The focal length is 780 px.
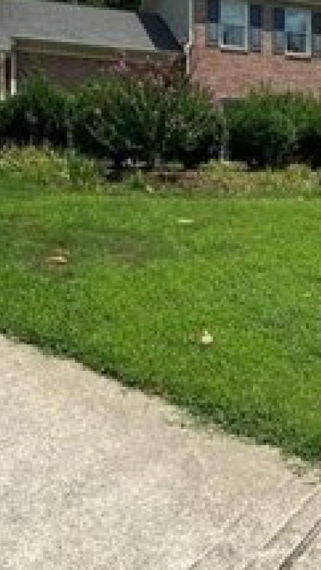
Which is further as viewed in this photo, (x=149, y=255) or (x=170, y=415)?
(x=149, y=255)

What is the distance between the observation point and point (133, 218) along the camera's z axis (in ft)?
31.8

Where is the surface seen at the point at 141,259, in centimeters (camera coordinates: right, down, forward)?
(-17, -26, 756)

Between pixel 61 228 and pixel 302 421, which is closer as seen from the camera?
pixel 302 421

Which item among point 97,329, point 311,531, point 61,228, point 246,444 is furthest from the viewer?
point 61,228

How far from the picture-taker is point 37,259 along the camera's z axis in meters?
7.40

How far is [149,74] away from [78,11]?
8900 mm

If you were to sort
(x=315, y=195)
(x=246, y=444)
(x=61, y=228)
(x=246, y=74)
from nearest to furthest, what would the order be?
(x=246, y=444) → (x=61, y=228) → (x=315, y=195) → (x=246, y=74)

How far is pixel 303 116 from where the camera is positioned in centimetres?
1618

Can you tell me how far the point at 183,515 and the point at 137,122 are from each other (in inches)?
457

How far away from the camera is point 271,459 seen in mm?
3834

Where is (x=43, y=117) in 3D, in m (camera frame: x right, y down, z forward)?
(-2.31, -3.34, 15.45)

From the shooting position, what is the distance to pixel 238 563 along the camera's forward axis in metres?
3.05

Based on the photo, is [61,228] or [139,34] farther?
[139,34]

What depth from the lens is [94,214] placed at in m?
9.76

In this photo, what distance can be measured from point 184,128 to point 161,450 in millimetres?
11250

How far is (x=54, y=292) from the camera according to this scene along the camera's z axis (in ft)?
20.8

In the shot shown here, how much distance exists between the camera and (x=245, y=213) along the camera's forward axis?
10852mm

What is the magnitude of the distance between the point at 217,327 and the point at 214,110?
10.6m

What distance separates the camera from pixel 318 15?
22.1 meters

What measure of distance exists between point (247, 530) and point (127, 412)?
4.05 ft

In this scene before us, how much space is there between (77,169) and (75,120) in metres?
2.22

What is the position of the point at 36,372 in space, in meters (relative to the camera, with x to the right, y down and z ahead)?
(-0.75, 0.52, 4.88)
